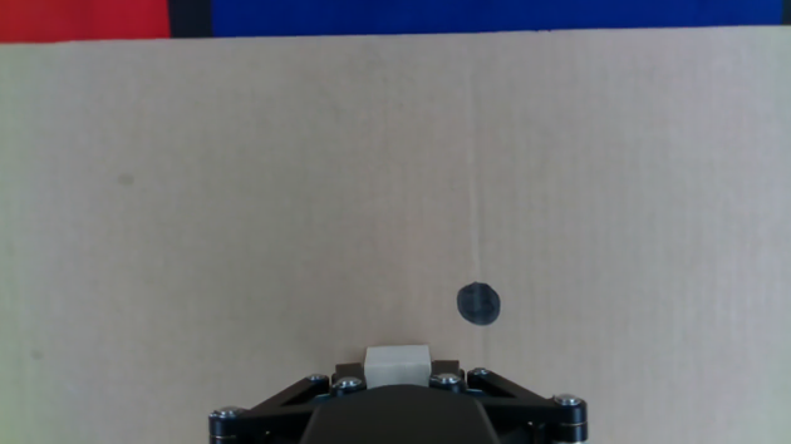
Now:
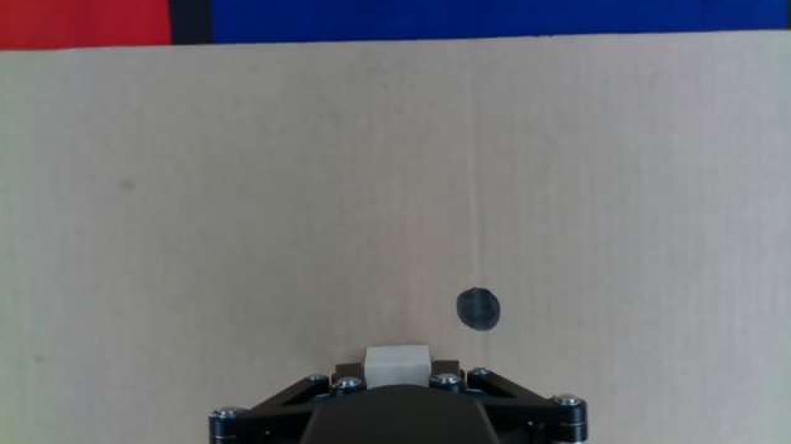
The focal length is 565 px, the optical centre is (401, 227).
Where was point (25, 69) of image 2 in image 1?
[22, 63]
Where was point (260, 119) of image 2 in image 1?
[260, 114]
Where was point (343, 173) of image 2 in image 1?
[343, 168]
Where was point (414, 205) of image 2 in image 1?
[415, 199]
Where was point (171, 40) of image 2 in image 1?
[170, 34]
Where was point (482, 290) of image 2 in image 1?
[483, 285]
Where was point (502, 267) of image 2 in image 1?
[502, 262]
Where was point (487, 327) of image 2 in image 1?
[487, 322]
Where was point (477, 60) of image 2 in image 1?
[477, 56]
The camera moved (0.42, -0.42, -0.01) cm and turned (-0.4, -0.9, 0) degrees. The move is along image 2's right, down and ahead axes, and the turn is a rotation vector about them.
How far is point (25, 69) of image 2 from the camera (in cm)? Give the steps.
In image 1: (22, 63)
Lens distortion: small
With the camera's turn undone = (22, 63) rotated by (0.4, 0.9, 0) degrees = (34, 60)
Parallax in x = 34 - 25 = 9 px, too small to triangulate
Depth ~ 27.3 cm
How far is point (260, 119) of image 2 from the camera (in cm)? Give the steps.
In image 1: (260, 114)
Lens distortion: small
With the camera's turn undone = (260, 114) rotated by (0.4, 0.9, 0) degrees = (269, 110)
Parallax in x = 269 - 260 = 9 px, too small to triangulate
Depth ~ 27.5 cm
